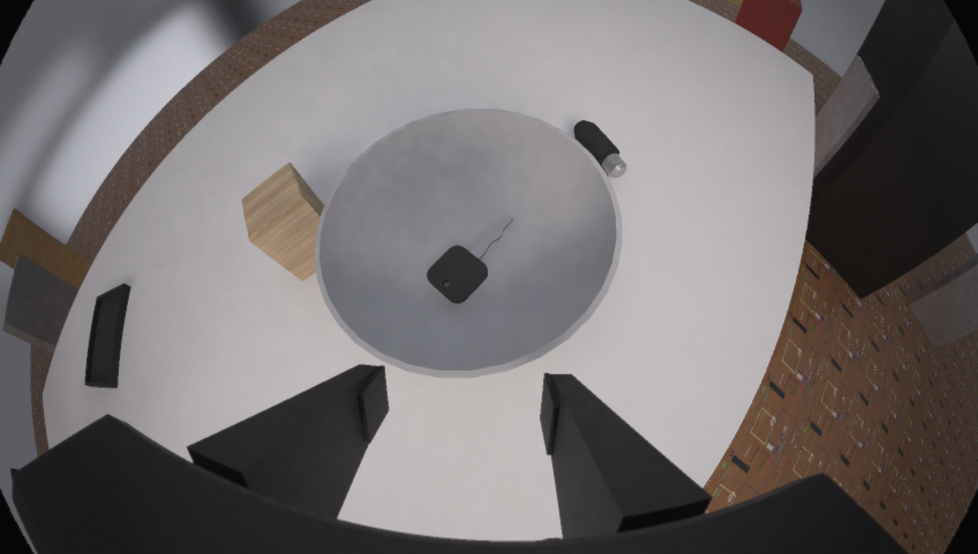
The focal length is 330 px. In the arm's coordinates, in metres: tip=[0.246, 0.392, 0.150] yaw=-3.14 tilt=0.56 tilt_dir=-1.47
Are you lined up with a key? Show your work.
Key: at (464, 267)
Spot straight below the gripper: (481, 400)
Offset right in the picture ≈ -0.012 m
Offset up in the picture ≈ 0.070 m
Picture right, in the arm's axes = (cos(yaw), sin(yaw)) = (cos(-3.14), sin(-3.14)) = (-1.000, -0.002)
Picture up, in the arm's axes = (-sin(yaw), cos(yaw)) = (0.002, -1.000)
Move = offset right · picture right + offset up · picture up = -0.012 · (-1.000, -0.002) + 0.070 · (0.002, -1.000) = (0.012, -0.070) m
Goal = tip + move = (0.246, 0.392) + (0.012, -0.070) = (0.258, 0.322) m
Length of the move = √(0.012² + (-0.070)²) = 0.071 m
Lined up (within 0.02 m)? 0.071 ≥ 0.02, so no
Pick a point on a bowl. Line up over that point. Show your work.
Bowl: at (459, 203)
Spot straight below the gripper: (481, 400)
Offset right in the picture ≈ -0.019 m
Offset up in the picture ≈ 0.116 m
Picture right, in the arm's axes = (cos(yaw), sin(yaw)) = (cos(-3.14), sin(-3.14)) = (-1.000, -0.002)
Picture up, in the arm's axes = (-sin(yaw), cos(yaw)) = (0.002, -1.000)
Move = offset right · picture right + offset up · picture up = -0.019 · (-1.000, -0.002) + 0.116 · (0.002, -1.000) = (0.019, -0.116) m
Goal = tip + move = (0.246, 0.392) + (0.019, -0.116) = (0.265, 0.276) m
Length of the move = √(0.019² + (-0.116)²) = 0.118 m
Lined up before the move (within 0.02 m)? 0.118 ≥ 0.02, so no
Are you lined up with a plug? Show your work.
Plug: at (600, 148)
Spot straight below the gripper: (481, 400)
Offset right in the picture ≈ 0.072 m
Offset up in the picture ≈ 0.153 m
Picture right, in the arm's axes = (cos(yaw), sin(yaw)) = (cos(-3.14), sin(-3.14)) = (-1.000, -0.002)
Picture up, in the arm's axes = (-sin(yaw), cos(yaw)) = (0.002, -1.000)
Move = offset right · picture right + offset up · picture up = 0.072 · (-1.000, -0.002) + 0.153 · (0.002, -1.000) = (-0.072, -0.153) m
Goal = tip + move = (0.246, 0.392) + (-0.072, -0.153) = (0.174, 0.239) m
Length of the move = √((-0.072)² + (-0.153)²) = 0.169 m
Lined up (within 0.02 m)? 0.169 ≥ 0.02, so no
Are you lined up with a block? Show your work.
Block: at (285, 221)
Spot straight below the gripper: (481, 400)
Offset right in the picture ≈ -0.104 m
Offset up in the picture ≈ 0.077 m
Picture right, in the arm's axes = (cos(yaw), sin(yaw)) = (cos(-3.14), sin(-3.14)) = (-1.000, -0.002)
Picture up, in the arm's axes = (-sin(yaw), cos(yaw)) = (0.002, -1.000)
Move = offset right · picture right + offset up · picture up = -0.104 · (-1.000, -0.002) + 0.077 · (0.002, -1.000) = (0.104, -0.077) m
Goal = tip + move = (0.246, 0.392) + (0.104, -0.077) = (0.350, 0.315) m
Length of the move = √(0.104² + (-0.077)²) = 0.129 m
Lined up (within 0.02 m)? 0.129 ≥ 0.02, so no
